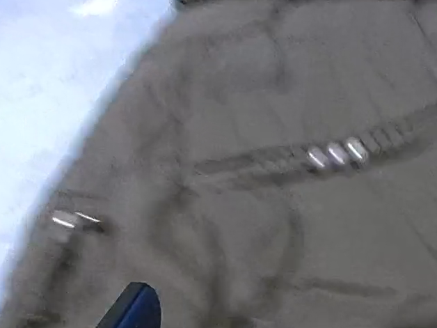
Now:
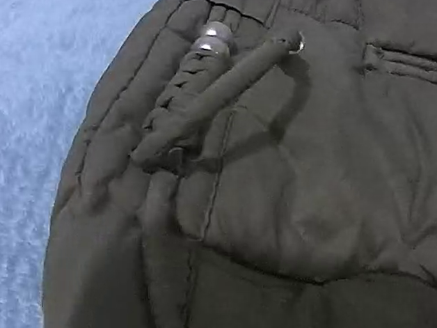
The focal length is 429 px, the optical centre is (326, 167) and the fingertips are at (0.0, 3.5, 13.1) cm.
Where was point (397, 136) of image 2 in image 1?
[196, 249]
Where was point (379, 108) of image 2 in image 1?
[183, 229]
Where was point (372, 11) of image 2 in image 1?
[193, 136]
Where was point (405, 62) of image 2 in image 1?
[219, 172]
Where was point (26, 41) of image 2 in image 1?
out of view
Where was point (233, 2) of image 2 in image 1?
[75, 186]
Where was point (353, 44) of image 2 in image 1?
[171, 178]
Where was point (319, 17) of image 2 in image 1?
[143, 167]
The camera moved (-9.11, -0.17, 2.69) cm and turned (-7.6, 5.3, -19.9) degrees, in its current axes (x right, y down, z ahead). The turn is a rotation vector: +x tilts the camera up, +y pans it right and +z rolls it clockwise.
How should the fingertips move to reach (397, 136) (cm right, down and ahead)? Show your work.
In image 1: (196, 249)
Lens distortion: small
Without the rotation = (196, 249) rotated by (7.6, -5.3, 19.9) degrees = (142, 137)
Disparity in x = 142 − 397 = -255 px
Pixels from centre = 142 − 326 = -184 px
Depth = (focal length × move right − pixels from centre × move ahead) ÷ disparity = (429 × (-9.11) − (-184) × 2.69) ÷ (-255) = (-3908.19 − (-494.96)) ÷ (-255) = -3413.23 ÷ (-255) = 13.4 cm
Right of the camera = (x − centre x) × depth ÷ focal length = (397 − 326) × 13.4 ÷ 429 = 2.2 cm
Down from the camera = (y − centre y) × depth ÷ focal length = (136 − 167) × 13.4 ÷ 429 = -1.0 cm
Offset = (right, down, depth) − fingertips = (2.2, -1.0, 13.4) − (0.0, 3.5, 13.1) = (2.2, -4.5, 0.3) cm
Between the fingers? no
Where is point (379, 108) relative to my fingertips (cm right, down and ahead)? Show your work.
In image 1: (183, 229)
Lens distortion: small
Without the rotation = (183, 229) rotated by (7.6, -5.3, 19.9) degrees = (135, 113)
Disparity in x = 135 − 379 = -244 px
Pixels from centre = 135 − 326 = -191 px
Depth = (focal length × move right − pixels from centre × move ahead) ÷ disparity = (429 × (-9.11) − (-191) × 2.69) ÷ (-244) = (-3908.19 − (-513.79)) ÷ (-244) = -3394.4 ÷ (-244) = 13.9 cm
Right of the camera = (x − centre x) × depth ÷ focal length = (379 − 326) × 13.9 ÷ 429 = 1.7 cm
Down from the camera = (y − centre y) × depth ÷ focal length = (108 − 167) × 13.9 ÷ 429 = -1.9 cm
Offset = (right, down, depth) − fingertips = (1.7, -1.9, 13.9) − (0.0, 3.5, 13.1) = (1.7, -5.4, 0.8) cm
Between the fingers? no
